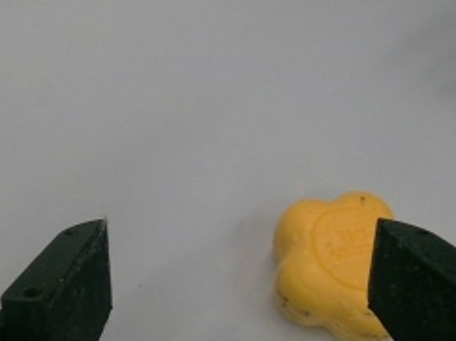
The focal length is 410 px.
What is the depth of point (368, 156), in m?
0.232
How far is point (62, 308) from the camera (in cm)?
7.3
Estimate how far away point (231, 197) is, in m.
0.213
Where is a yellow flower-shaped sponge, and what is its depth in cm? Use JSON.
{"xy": [329, 265], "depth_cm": 15.6}
